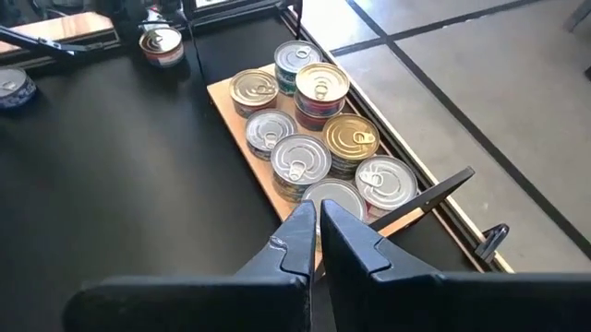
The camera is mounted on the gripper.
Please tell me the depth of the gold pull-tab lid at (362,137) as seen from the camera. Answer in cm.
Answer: ~45.2cm
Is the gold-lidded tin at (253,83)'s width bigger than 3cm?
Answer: Yes
